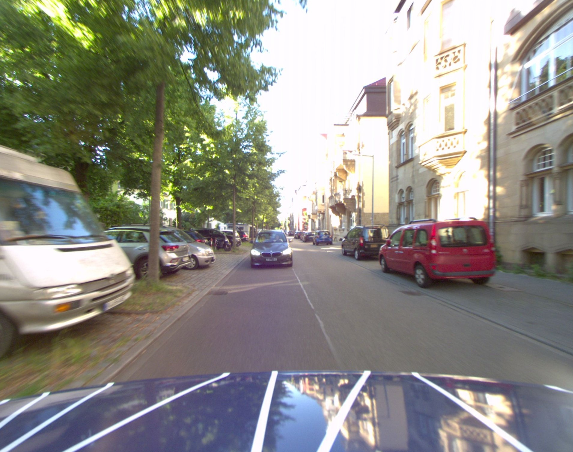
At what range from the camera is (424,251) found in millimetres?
7313

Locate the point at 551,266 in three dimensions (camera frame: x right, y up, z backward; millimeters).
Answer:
(7279, -1130, -7838)

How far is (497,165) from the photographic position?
32.5 ft

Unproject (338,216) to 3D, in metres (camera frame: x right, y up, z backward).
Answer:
(6.08, 1.05, -32.90)

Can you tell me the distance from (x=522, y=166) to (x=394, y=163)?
8.93 meters

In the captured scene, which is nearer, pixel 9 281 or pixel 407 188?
pixel 9 281

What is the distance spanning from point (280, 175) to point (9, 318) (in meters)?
19.2

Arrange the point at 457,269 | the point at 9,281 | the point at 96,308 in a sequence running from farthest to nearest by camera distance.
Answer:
1. the point at 457,269
2. the point at 96,308
3. the point at 9,281

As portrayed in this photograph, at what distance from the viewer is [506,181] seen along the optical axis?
31.2 feet

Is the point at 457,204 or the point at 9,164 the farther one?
the point at 457,204

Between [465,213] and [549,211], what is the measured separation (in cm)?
365

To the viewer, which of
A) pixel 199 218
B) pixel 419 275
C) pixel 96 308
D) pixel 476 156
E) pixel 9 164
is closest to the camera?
pixel 96 308

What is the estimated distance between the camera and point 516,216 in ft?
29.9

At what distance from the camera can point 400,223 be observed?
56.1 feet

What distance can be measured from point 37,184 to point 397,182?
17.2 meters

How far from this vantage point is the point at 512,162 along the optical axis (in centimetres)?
930

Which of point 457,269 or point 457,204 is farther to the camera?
point 457,204

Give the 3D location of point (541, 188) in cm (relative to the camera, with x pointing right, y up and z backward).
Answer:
(786, 114, -886)

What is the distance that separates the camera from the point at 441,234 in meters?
7.21

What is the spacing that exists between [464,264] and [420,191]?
840 cm

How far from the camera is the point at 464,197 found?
39.3 ft

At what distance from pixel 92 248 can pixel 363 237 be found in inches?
461

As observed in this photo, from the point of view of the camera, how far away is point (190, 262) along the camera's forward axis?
9122 millimetres
